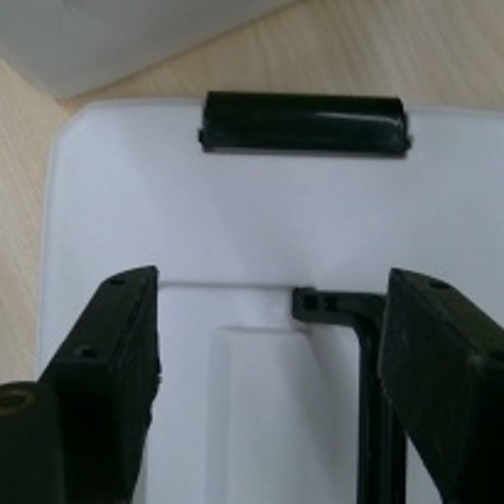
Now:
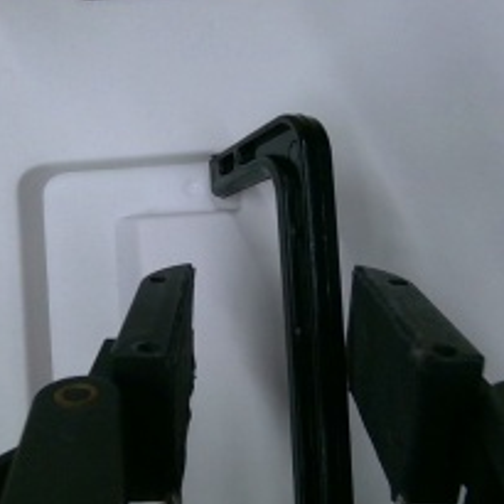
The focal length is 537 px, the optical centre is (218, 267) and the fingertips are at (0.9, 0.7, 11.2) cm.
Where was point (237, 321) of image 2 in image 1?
[311, 426]
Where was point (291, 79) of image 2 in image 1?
[361, 233]
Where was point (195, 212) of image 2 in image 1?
[276, 330]
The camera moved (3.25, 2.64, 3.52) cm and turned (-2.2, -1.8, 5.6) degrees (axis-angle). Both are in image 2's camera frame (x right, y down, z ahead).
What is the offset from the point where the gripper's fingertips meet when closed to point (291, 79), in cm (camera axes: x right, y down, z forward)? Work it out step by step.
Same point in image 1: (361, 233)
Lens distortion: small
Corrected for the turn = (361, 233) rotated by (2.2, 1.8, -5.6) degrees = (375, 197)
Shift in y = 197 - 79 = 118 px
Pixels from centre = 197 - 267 = -70 px
Depth = (focal length * move down - pixels from centre * move ahead) / shift = (537 * 2.64 - (-70) * 3.52) / 118 = (1417.68 - (-246.4)) / 118 = 1664.08 / 118 = 14.1 cm
Right of the camera = (x - centre x) * depth / focal length = (291 - 218) * 14.1 / 537 = 1.9 cm
Down from the camera = (y - centre y) * depth / focal length = (79 - 267) * 14.1 / 537 = -4.9 cm
Offset = (right, down, depth) - fingertips = (1.9, -4.9, 14.1) - (0.9, 0.7, 11.2) = (1.0, -5.6, 2.9) cm
If I closed now, would that point be between the fingertips? no
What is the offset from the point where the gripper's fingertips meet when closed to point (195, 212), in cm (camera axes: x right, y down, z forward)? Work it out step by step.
Same point in image 1: (276, 330)
Lens distortion: small
Corrected for the turn = (276, 330) rotated by (2.2, 1.8, -5.6) degrees = (298, 303)
Shift in x = 298 - 195 = 103 px
Pixels from centre = 298 - 218 = 80 px
Depth = (focal length * move right - pixels from centre * move ahead) / shift = (537 * 3.25 - 80 * 3.52) / 103 = (1745.25 - 281.6) / 103 = 1463.65 / 103 = 14.2 cm
Right of the camera = (x - centre x) * depth / focal length = (195 - 218) * 14.2 / 537 = -0.6 cm
Down from the camera = (y - centre y) * depth / focal length = (212 - 267) * 14.2 / 537 = -1.5 cm
Offset = (right, down, depth) - fingertips = (-0.6, -1.5, 14.2) - (0.9, 0.7, 11.2) = (-1.5, -2.2, 3.0) cm
If I closed now, would that point be between the fingertips? no
